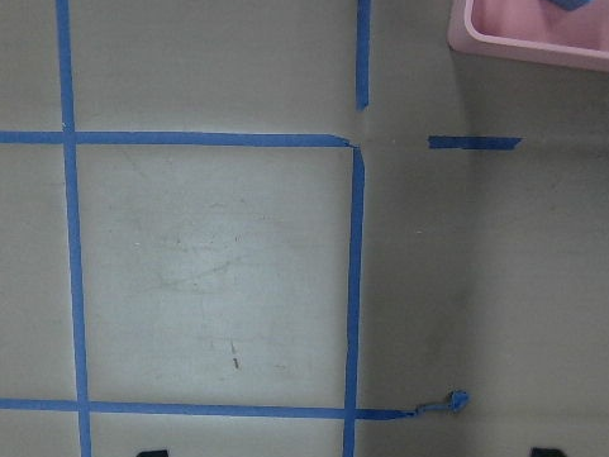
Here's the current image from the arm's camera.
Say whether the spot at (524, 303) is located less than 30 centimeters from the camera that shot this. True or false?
False.
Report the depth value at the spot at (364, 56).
46.9 centimeters.
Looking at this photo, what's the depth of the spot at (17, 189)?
49.7 centimeters.
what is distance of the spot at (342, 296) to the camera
50.2 centimeters.
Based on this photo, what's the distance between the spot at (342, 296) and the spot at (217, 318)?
11.0 centimeters.
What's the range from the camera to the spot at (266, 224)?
49.4 centimeters.
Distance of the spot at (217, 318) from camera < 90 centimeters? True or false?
True.
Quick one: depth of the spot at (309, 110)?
47.7 centimeters.
